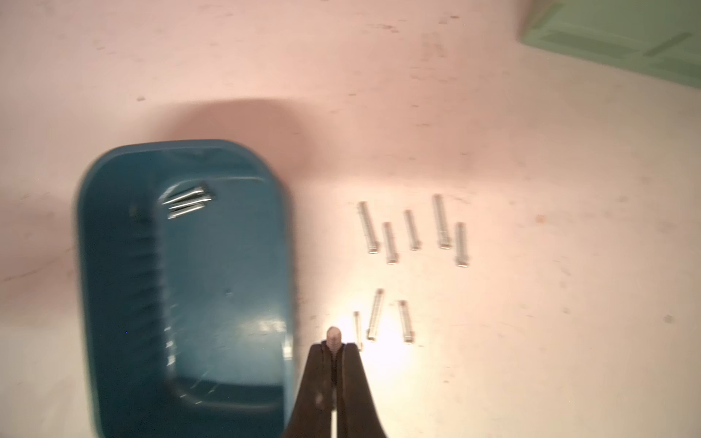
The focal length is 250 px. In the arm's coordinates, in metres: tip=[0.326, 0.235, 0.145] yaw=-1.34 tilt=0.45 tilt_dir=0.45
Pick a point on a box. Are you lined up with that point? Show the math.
Box: pixel (227, 283)
Where the gripper would land: (357, 272)
Error right in the image ~ -0.128 m
Error up in the image ~ -0.014 m
Image right, in the arm's axes = (cos(yaw), sin(yaw)) = (cos(-1.34), sin(-1.34)) = (0.229, -0.973)
Image up, in the arm's axes = (-sin(yaw), cos(yaw)) = (0.973, 0.229)
Move = error right * image right + error up * image up = -0.128 * (0.229, -0.973) + (-0.014) * (0.973, 0.229) = (-0.043, 0.121) m
New position = tip + move = (0.326, 0.235) + (-0.043, 0.121) = (0.283, 0.356) m
Length of the move = sqrt((-0.043)**2 + 0.121**2) = 0.128 m
Lined up (within 0.02 m)? 0.128 >= 0.02, so no
